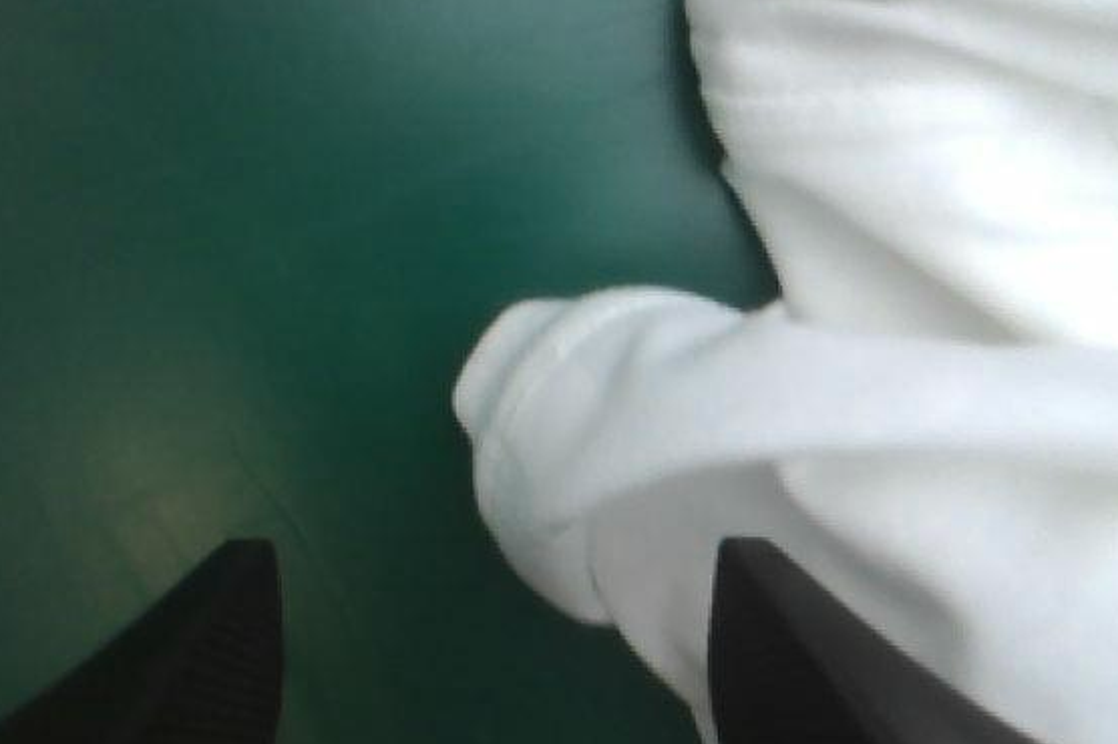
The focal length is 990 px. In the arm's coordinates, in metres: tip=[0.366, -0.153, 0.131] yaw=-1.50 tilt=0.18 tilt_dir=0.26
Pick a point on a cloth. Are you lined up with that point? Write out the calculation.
Cloth: at (923, 87)
Spot straight below the gripper: (508, 526)
Offset right in the image: about 0.055 m
Offset up in the image: about 0.060 m
Image right, in the arm's axes = (cos(yaw), sin(yaw)) = (cos(-1.50), sin(-1.50)) = (0.071, -0.997)
Image up, in the arm's axes = (-sin(yaw), cos(yaw)) = (0.997, 0.071)
Move = offset right * image right + offset up * image up = 0.055 * (0.071, -0.997) + 0.060 * (0.997, 0.071) = (0.064, -0.051) m
Target = tip + move = (0.366, -0.153) + (0.064, -0.051) = (0.430, -0.204) m
Distance to move = sqrt(0.064^2 + (-0.051)^2) = 0.082 m
Lined up (within 0.02 m)? 0.082 >= 0.02, so no
